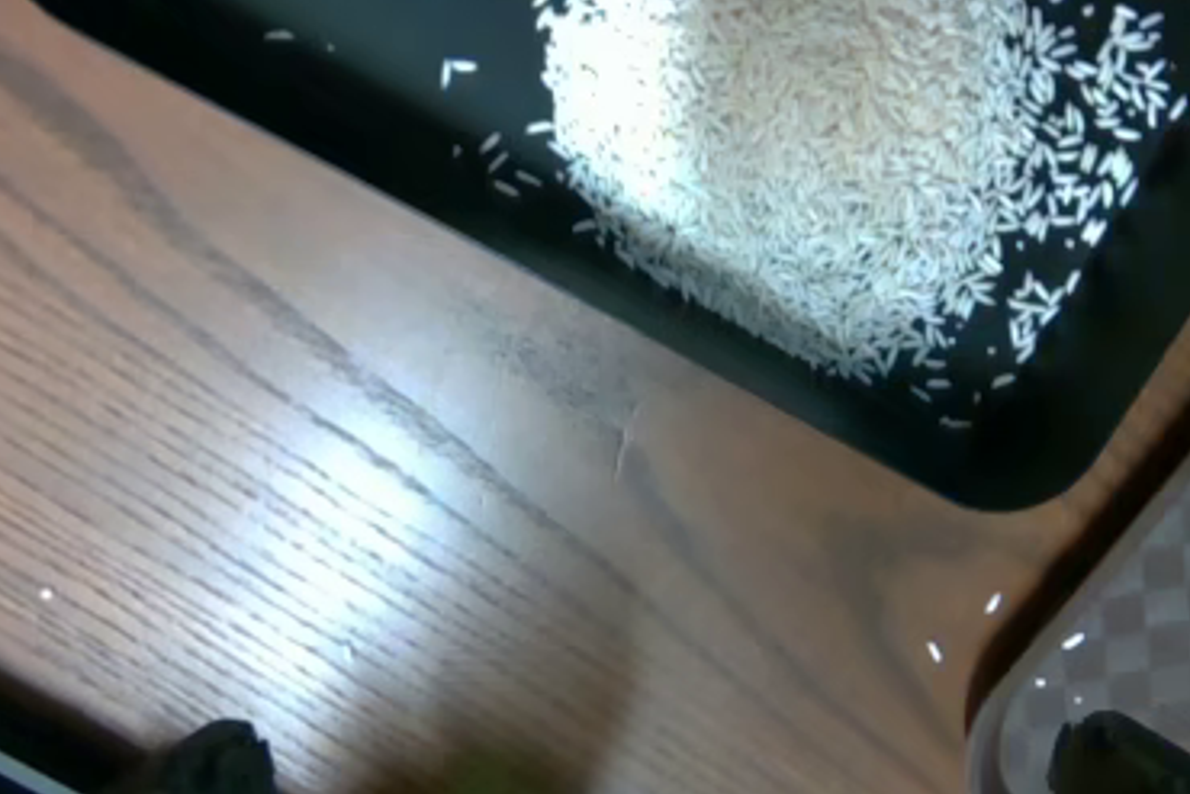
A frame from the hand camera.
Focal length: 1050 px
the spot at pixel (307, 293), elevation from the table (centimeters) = 0.0
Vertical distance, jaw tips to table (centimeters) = 19.0
